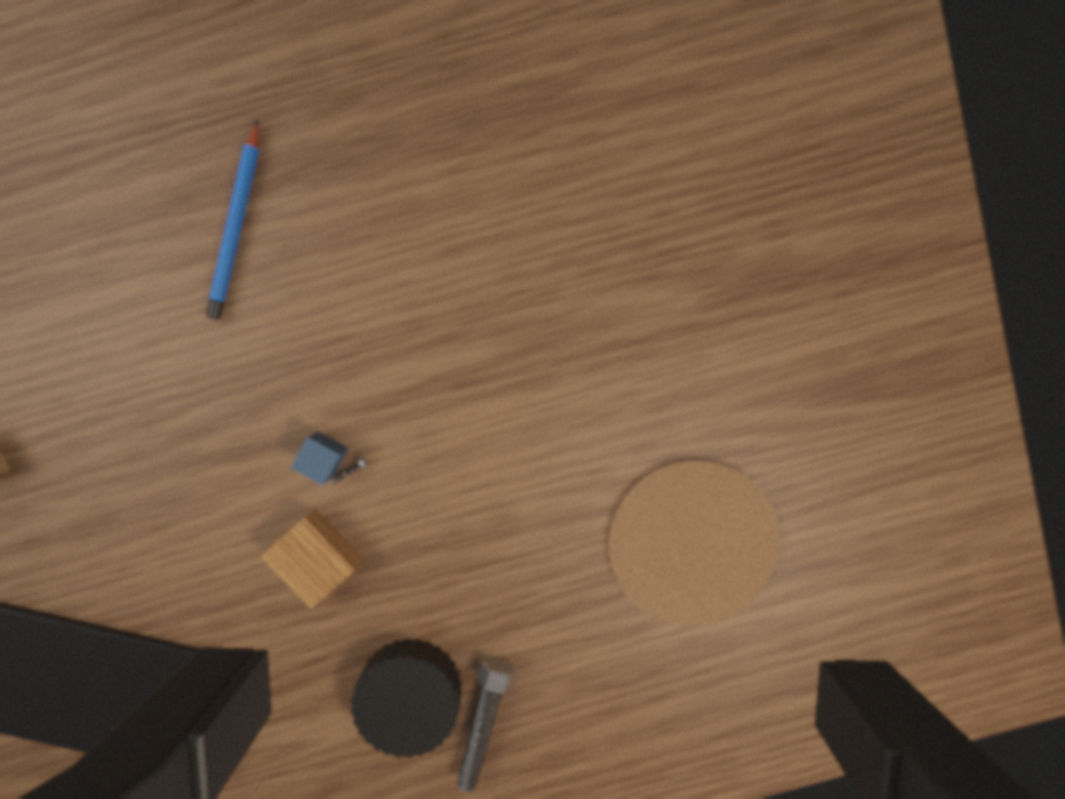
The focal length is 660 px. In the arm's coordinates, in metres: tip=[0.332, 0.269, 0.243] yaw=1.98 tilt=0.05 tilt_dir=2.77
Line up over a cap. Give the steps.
Cap: at (406, 698)
Spot straight below the gripper: (527, 417)
Gap right in the image: about -0.066 m
Gap up in the image: about -0.154 m
Image right, in the arm's axes = (cos(yaw), sin(yaw)) = (cos(1.98), sin(1.98)) = (-0.398, 0.917)
Image up, in the arm's axes = (-sin(yaw), cos(yaw)) = (-0.917, -0.398)
Move = gap right * image right + gap up * image up = -0.066 * (-0.398, 0.917) + (-0.154) * (-0.917, -0.398) = (0.167, 0.001) m
Goal = tip + move = (0.332, 0.269) + (0.167, 0.001) = (0.499, 0.270) m
Distance to move = sqrt(0.167^2 + 0.001^2) = 0.167 m
Lined up before moving (within 0.02 m)? 0.167 >= 0.02, so no
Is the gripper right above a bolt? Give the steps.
Bolt: at (351, 470)
Spot straight below the gripper: (527, 417)
Gap right in the image: about -0.097 m
Gap up in the image: about -0.029 m
Image right, in the arm's axes = (cos(yaw), sin(yaw)) = (cos(1.98), sin(1.98)) = (-0.398, 0.917)
Image up, in the arm's axes = (-sin(yaw), cos(yaw)) = (-0.917, -0.398)
Move = gap right * image right + gap up * image up = -0.097 * (-0.398, 0.917) + (-0.029) * (-0.917, -0.398) = (0.065, -0.077) m
Goal = tip + move = (0.332, 0.269) + (0.065, -0.077) = (0.397, 0.192) m
Distance to move = sqrt(0.065^2 + (-0.077)^2) = 0.101 m
Lined up (within 0.02 m)? 0.101 >= 0.02, so no
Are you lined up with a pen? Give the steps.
Pen: at (233, 225)
Spot straight below the gripper: (527, 417)
Gap right in the image: about -0.154 m
Gap up in the image: about 0.103 m
Image right, in the arm's axes = (cos(yaw), sin(yaw)) = (cos(1.98), sin(1.98)) = (-0.398, 0.917)
Image up, in the arm's axes = (-sin(yaw), cos(yaw)) = (-0.917, -0.398)
Move = gap right * image right + gap up * image up = -0.154 * (-0.398, 0.917) + 0.103 * (-0.917, -0.398) = (-0.033, -0.182) m
Goal = tip + move = (0.332, 0.269) + (-0.033, -0.182) = (0.299, 0.087) m
Distance to move = sqrt((-0.033)^2 + (-0.182)^2) = 0.185 m
Lined up (within 0.02 m)? 0.185 >= 0.02, so no
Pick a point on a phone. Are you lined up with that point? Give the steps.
Phone: at (75, 676)
Spot straight below the gripper: (527, 417)
Gap right in the image: about -0.255 m
Gap up in the image: about -0.149 m
Image right, in the arm's axes = (cos(yaw), sin(yaw)) = (cos(1.98), sin(1.98)) = (-0.398, 0.917)
Image up, in the arm's axes = (-sin(yaw), cos(yaw)) = (-0.917, -0.398)
Move = gap right * image right + gap up * image up = -0.255 * (-0.398, 0.917) + (-0.149) * (-0.917, -0.398) = (0.238, -0.175) m
Goal = tip + move = (0.332, 0.269) + (0.238, -0.175) = (0.570, 0.094) m
Distance to move = sqrt(0.238^2 + (-0.175)^2) = 0.295 m
Lined up (within 0.02 m)? 0.295 >= 0.02, so no
